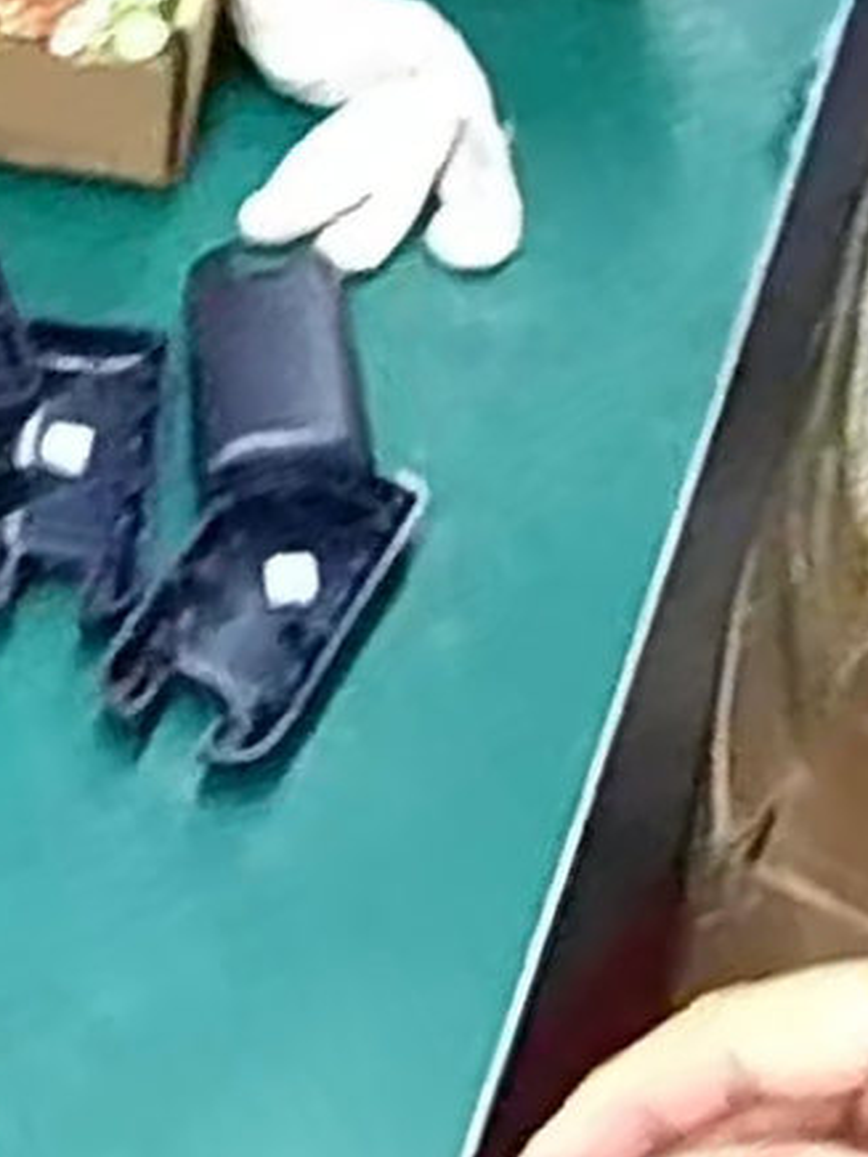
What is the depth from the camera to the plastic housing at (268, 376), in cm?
54.0
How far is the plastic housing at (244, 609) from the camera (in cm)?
49.3
